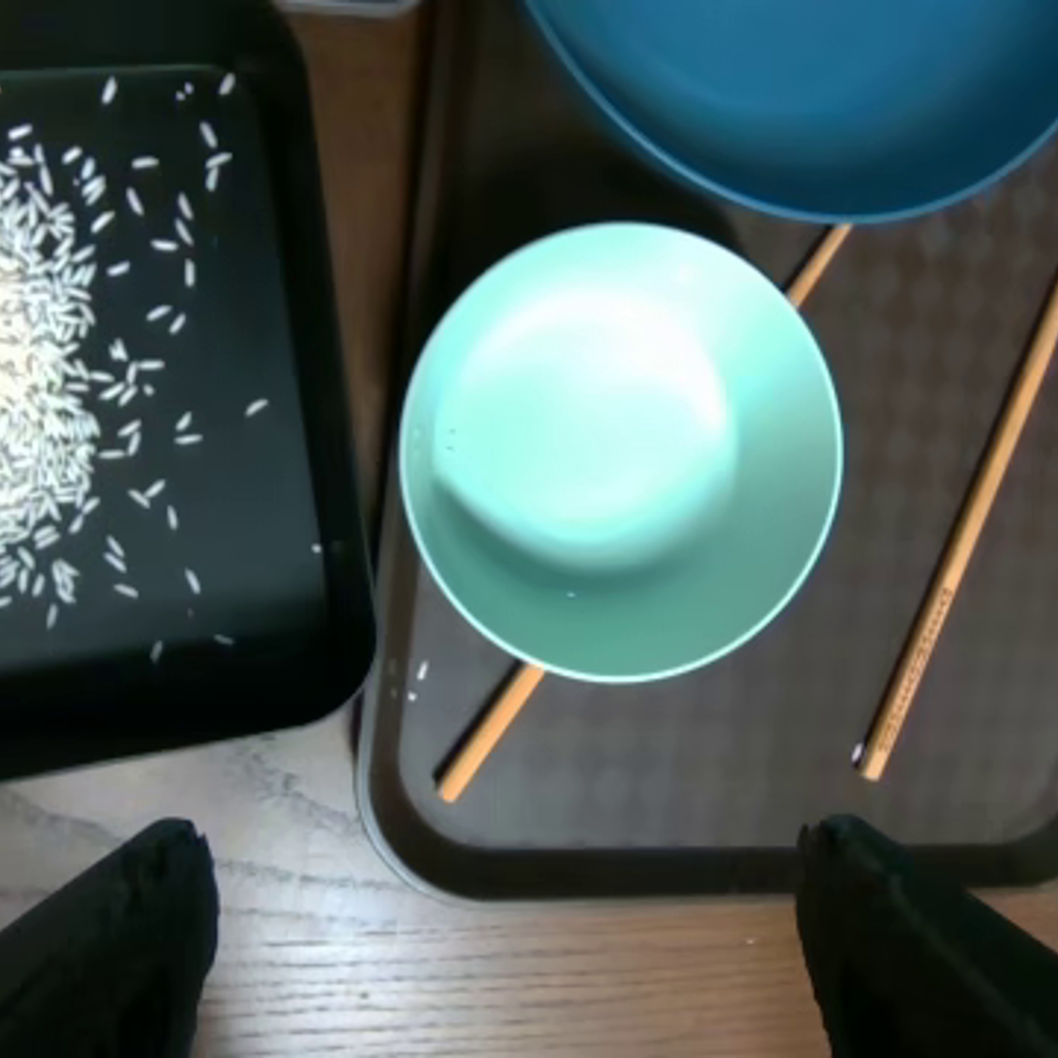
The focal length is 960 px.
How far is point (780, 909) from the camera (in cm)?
34.8
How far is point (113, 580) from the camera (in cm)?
26.9
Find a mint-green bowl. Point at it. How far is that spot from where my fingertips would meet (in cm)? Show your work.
Where the fingertips would meet: pixel (488, 868), depth ≈ 9.5 cm
Mint-green bowl: pixel (618, 424), depth ≈ 29.4 cm
Forward = object depth − fingertip depth = 29.4 − 9.5 = 19.9 cm
Right of the fingertips ≈ 3.8 cm
Down from the fingertips ≈ -6.6 cm
Straight-line distance = √(forward² + right² + down²) = √(19.9² + 3.8² + (-6.6)²) = 21.3 cm
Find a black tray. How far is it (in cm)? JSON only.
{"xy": [69, 703], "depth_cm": 27.0}
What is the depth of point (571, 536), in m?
0.297
